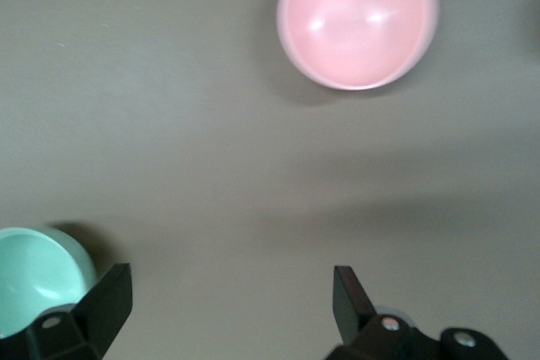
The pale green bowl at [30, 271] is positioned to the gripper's left.
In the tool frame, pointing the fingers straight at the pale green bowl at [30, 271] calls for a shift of 25.5cm left and 11.2cm down.
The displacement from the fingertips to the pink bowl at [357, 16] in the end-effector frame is 11.4cm right, 17.2cm up and 20.5cm forward.
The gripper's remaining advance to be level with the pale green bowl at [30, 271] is 22.6cm.
